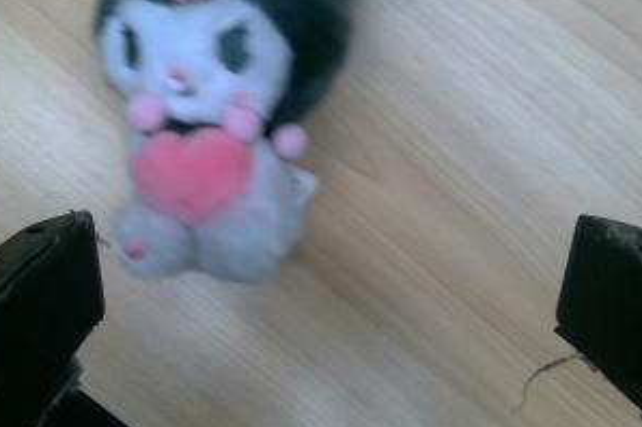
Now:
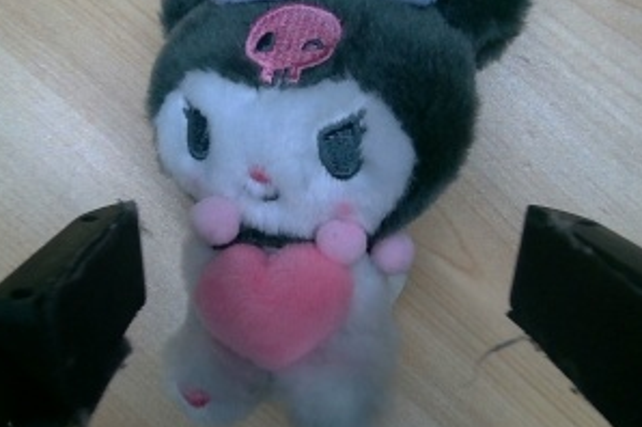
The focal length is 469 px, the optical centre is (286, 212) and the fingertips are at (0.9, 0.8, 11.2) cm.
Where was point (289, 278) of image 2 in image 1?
[201, 152]
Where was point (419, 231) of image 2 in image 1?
[319, 134]
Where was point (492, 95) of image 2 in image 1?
[382, 27]
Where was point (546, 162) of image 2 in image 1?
[431, 84]
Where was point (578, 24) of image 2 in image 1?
out of view
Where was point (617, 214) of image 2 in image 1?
[490, 124]
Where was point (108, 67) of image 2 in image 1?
[69, 15]
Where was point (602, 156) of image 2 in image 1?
[475, 76]
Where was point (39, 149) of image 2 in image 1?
[15, 87]
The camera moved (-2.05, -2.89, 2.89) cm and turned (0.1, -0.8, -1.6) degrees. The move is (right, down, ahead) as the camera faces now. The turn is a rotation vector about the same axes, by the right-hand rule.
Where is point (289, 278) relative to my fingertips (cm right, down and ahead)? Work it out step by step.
In image 1: (201, 152)
Lens distortion: small
With the camera's turn undone = (201, 152) rotated by (-0.1, 0.8, 1.6) degrees = (209, 151)
Parallax in y = 151 - 278 = -127 px
Pixels from centre = 151 - 212 = -61 px
Depth = (focal length * move down - pixels from centre * move ahead) / parallax = (469 * (-2.89) - (-61) * 2.89) / (-127) = (-1355.41 - (-176.29)) / (-127) = -1179.12 / (-127) = 9.3 cm
Right of the camera = (x - centre x) * depth / focal length = (289 - 286) * 9.3 / 469 = 0.1 cm
Down from the camera = (y - centre y) * depth / focal length = (278 - 212) * 9.3 / 469 = 1.3 cm
From the fingertips = (right, down, depth) - fingertips = (0.1, 1.3, 9.3) - (0.9, 0.8, 11.2) = (-0.8, 0.5, -1.9) cm
Would the fingertips close on that exact spot? yes
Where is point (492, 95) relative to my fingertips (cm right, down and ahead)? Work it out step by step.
In image 1: (382, 27)
Lens distortion: small
With the camera's turn undone = (382, 27) rotated by (-0.1, 0.8, 1.6) degrees = (394, 30)
Parallax in x = 394 - 492 = -98 px
Pixels from centre = 394 - 286 = 108 px
Depth = (focal length * move right - pixels from centre * move ahead) / parallax = (469 * (-2.05) - 108 * 2.89) / (-98) = (-961.45 - 312.12) / (-98) = -1273.57 / (-98) = 13.0 cm
Right of the camera = (x - centre x) * depth / focal length = (492 - 286) * 13.0 / 469 = 5.7 cm
Down from the camera = (y - centre y) * depth / focal length = (95 - 212) * 13.0 / 469 = -3.2 cm
From the fingertips = (right, down, depth) - fingertips = (5.7, -3.2, 13.0) - (0.9, 0.8, 11.2) = (4.8, -4.0, 1.8) cm
Would the fingertips close on that exact spot? no
